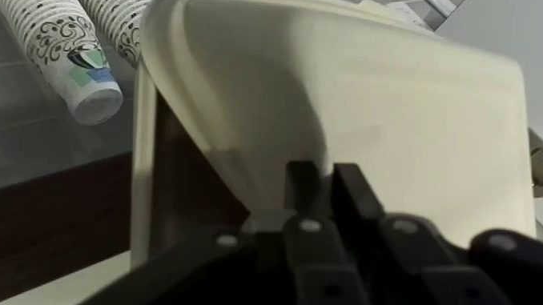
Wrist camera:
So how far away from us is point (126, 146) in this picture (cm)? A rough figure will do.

Roughly 78 cm.

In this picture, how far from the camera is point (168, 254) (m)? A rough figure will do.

Point (168, 254) sits about 0.11 m away.

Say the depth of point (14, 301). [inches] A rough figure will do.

Approximately 10 in.

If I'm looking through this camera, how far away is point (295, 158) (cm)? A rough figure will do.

About 17 cm.

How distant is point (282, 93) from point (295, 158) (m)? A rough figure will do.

It comes to 0.02 m.

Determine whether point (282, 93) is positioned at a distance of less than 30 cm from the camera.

yes

